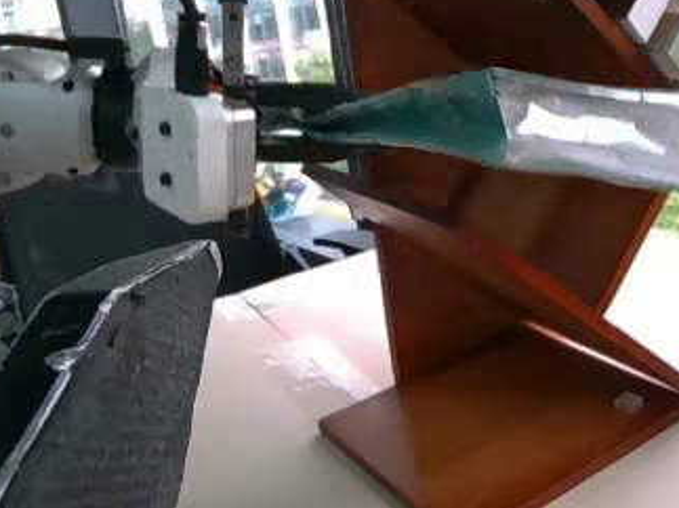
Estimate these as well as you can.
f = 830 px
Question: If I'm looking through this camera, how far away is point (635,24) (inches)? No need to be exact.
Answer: About 12 in

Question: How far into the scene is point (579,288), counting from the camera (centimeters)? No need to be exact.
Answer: About 47 cm

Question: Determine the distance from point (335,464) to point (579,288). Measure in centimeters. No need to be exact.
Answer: About 18 cm

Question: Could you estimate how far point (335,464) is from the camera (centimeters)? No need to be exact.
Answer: About 52 cm

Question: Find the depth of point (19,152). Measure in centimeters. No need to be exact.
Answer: About 37 cm

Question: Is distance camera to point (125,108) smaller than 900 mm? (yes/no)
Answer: Yes

